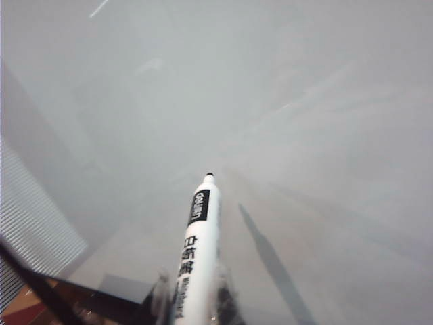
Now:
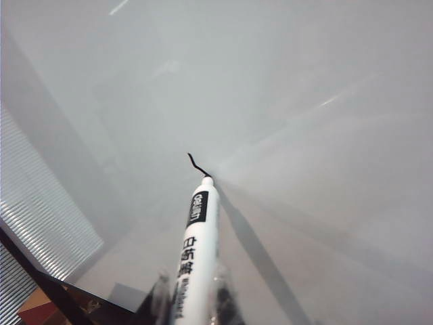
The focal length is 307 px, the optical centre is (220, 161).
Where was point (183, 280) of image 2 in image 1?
on the gripper
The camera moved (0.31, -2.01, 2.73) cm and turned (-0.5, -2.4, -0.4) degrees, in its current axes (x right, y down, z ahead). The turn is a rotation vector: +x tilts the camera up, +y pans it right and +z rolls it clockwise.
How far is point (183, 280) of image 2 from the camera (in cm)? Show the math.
In image 1: it moves with the camera, so can't triangulate
Depth by eye ≈ 10.4 cm
